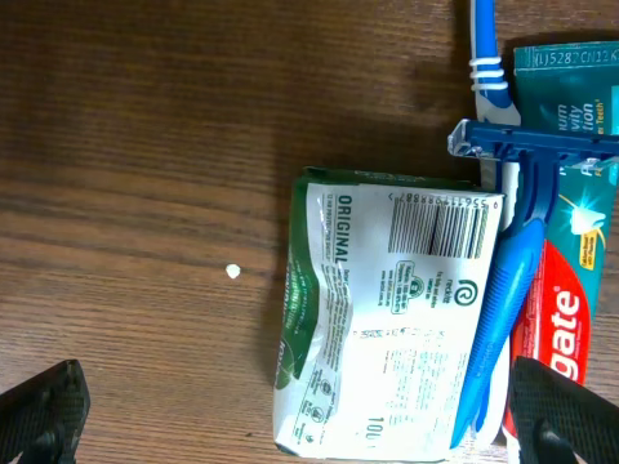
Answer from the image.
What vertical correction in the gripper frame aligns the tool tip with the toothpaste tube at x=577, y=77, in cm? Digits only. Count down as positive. -6.2
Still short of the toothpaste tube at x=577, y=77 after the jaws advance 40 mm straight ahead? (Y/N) Y
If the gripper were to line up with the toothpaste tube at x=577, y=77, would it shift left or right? right
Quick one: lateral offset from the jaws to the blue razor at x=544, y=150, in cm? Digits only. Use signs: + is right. 6.7
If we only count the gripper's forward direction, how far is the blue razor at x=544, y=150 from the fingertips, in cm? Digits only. 3.5
